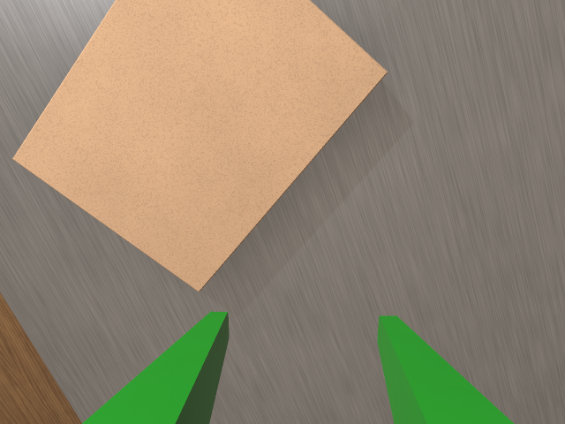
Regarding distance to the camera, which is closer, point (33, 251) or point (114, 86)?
point (114, 86)

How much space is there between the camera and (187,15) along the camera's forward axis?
28.2 cm

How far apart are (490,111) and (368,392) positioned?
0.886 ft

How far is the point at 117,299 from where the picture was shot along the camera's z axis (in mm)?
386

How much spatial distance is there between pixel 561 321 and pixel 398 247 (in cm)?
16.6

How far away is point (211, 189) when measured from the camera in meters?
0.317

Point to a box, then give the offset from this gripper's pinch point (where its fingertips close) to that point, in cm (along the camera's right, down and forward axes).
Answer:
(196, 120), offset (-6.7, -10.9, 12.4)

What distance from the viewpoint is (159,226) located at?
325 millimetres

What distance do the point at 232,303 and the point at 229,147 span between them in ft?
0.486

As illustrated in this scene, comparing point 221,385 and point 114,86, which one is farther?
point 221,385

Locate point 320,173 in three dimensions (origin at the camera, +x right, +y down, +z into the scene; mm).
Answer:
(31, -31, 352)

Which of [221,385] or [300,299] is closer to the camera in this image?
[300,299]

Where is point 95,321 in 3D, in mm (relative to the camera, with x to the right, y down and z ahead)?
(-166, 97, 393)

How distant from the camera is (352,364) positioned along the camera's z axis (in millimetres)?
405

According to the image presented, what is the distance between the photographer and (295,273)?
0.378m

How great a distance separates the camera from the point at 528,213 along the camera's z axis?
36.1 centimetres

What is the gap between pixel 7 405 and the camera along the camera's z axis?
1152 millimetres

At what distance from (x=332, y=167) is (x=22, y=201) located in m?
0.254
